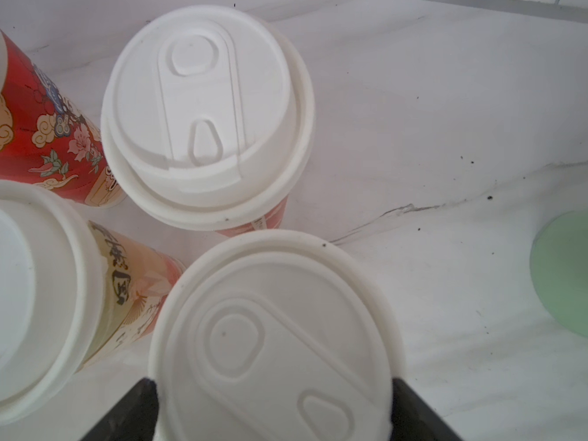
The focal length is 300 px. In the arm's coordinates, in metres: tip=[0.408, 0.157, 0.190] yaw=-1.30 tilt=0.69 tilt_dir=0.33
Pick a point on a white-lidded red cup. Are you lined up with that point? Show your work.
White-lidded red cup: at (209, 102)
Spot straight below the gripper: (270, 399)
Offset right in the picture ~ -0.023 m
Offset up in the picture ~ 0.094 m
Picture right, in the arm's axes = (cos(yaw), sin(yaw)) = (cos(-1.30), sin(-1.30)) = (0.267, -0.964)
Picture up, in the arm's axes = (-sin(yaw), cos(yaw)) = (0.964, 0.267)
Move = offset right * picture right + offset up * picture up = -0.023 * (0.267, -0.964) + 0.094 * (0.964, 0.267) = (0.084, 0.047) m
New position = tip + move = (0.408, 0.157) + (0.084, 0.047) = (0.492, 0.204) m
Distance to move = sqrt(0.084**2 + 0.047**2) = 0.096 m
Lined up (within 0.02 m)? 0.096 >= 0.02, so no
